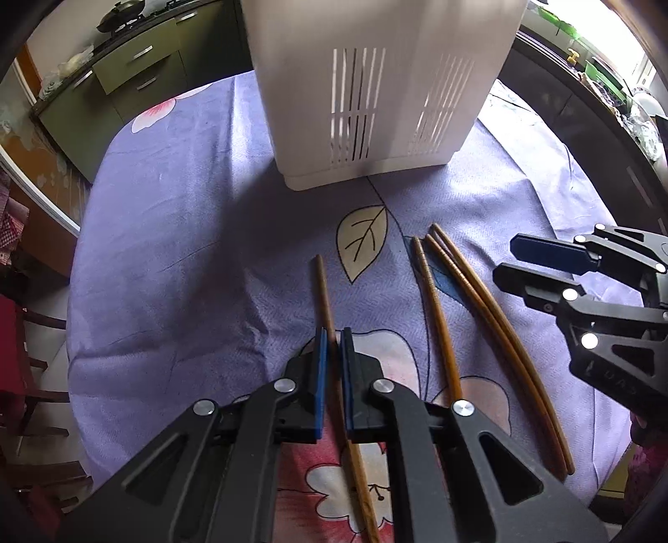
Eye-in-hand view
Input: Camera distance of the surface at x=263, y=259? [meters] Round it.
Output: 0.14 m
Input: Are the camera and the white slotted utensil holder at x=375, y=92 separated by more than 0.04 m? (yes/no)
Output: Yes
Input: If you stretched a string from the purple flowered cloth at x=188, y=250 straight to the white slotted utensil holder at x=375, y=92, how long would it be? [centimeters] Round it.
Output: 14 cm
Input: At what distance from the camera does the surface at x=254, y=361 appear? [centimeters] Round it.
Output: 12 cm
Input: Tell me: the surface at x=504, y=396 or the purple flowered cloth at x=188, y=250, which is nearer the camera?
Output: The surface at x=504, y=396
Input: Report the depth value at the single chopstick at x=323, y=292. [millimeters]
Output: 137 mm
